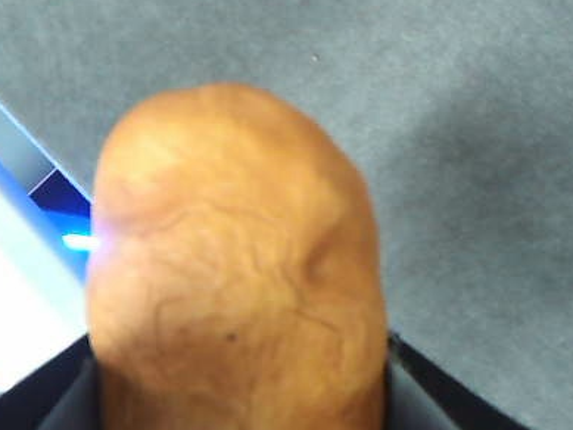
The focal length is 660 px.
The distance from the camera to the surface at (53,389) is 9.9 cm.
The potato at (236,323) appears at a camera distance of 9.9 cm.
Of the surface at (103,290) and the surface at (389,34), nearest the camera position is the surface at (103,290).
